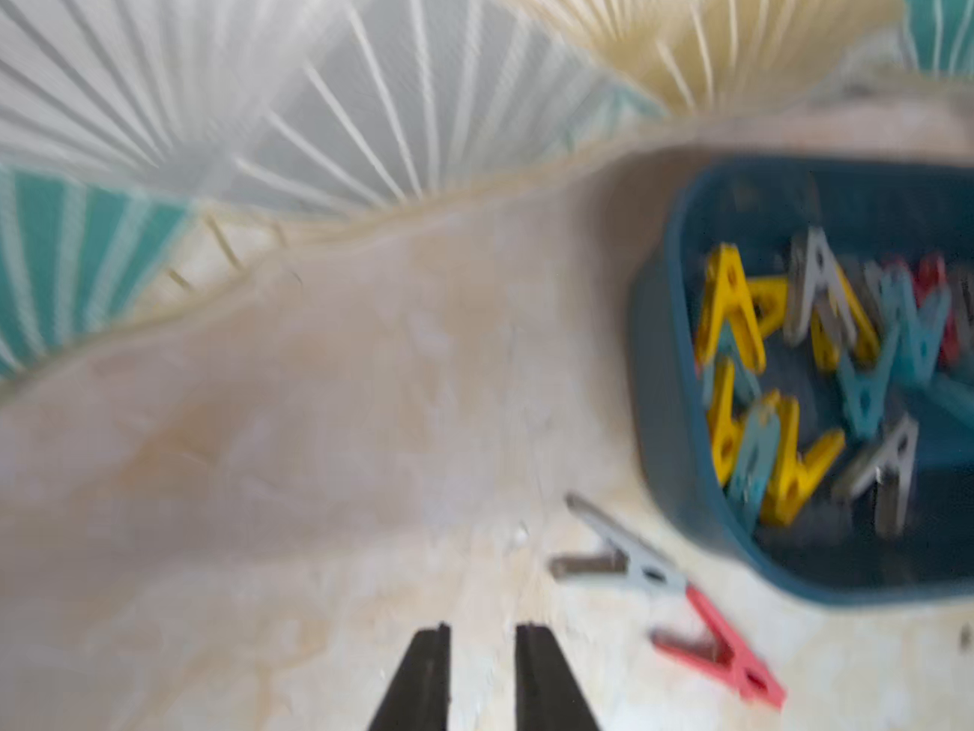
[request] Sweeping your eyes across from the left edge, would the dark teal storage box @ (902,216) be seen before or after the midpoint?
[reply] after
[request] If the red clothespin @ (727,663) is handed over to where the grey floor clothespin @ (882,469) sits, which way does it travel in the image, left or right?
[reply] right
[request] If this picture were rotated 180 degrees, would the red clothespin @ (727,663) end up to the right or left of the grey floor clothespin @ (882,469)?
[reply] right
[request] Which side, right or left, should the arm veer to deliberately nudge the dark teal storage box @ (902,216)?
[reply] right
